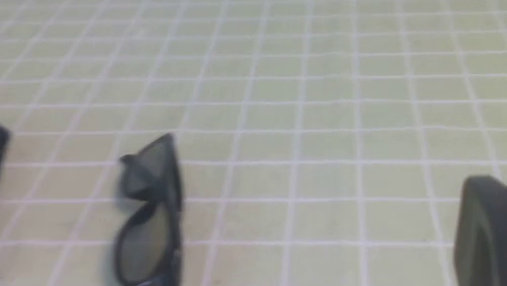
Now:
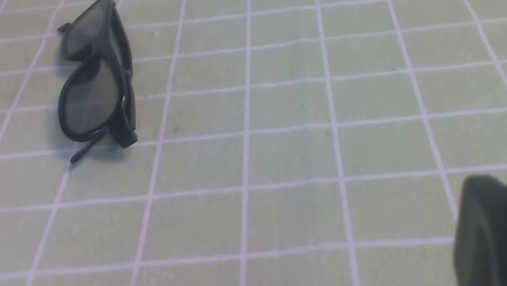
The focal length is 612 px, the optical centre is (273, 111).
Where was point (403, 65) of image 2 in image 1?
[434, 238]
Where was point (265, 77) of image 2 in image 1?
[304, 235]
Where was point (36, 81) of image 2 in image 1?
[96, 212]
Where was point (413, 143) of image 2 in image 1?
out of view
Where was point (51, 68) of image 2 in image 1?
[109, 200]
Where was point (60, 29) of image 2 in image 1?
[122, 159]
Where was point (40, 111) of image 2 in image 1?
[97, 246]
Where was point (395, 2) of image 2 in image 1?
[432, 167]
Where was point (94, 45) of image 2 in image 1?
[154, 188]
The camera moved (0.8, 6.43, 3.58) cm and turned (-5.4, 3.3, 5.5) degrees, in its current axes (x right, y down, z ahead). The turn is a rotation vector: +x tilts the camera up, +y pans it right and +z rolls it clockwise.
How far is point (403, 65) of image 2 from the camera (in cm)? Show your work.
Match in image 1: (434, 238)
Lens distortion: small
Without the rotation = (434, 238) rotated by (5.4, -3.3, -5.5) degrees = (403, 164)
Parallax in y = 164 − 65 = 99 px
Pixels from centre = 164 − 111 = 53 px
Depth = (focal length × move down − pixels from centre × move ahead) ÷ parallax = (612 × 6.43 − 53 × 3.58) ÷ 99 = (3935.16 − 189.74) ÷ 99 = 3745.42 ÷ 99 = 37.8 cm
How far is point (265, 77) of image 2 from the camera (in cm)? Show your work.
Match in image 1: (304, 235)
Lens distortion: small
Without the rotation = (304, 235) rotated by (5.4, -3.3, -5.5) degrees = (277, 174)
Parallax in y = 174 − 77 = 97 px
Pixels from centre = 174 − 111 = 63 px
Depth = (focal length × move down − pixels from centre × move ahead) ÷ parallax = (612 × 6.43 − 63 × 3.58) ÷ 97 = (3935.16 − 225.54) ÷ 97 = 3709.62 ÷ 97 = 38.2 cm
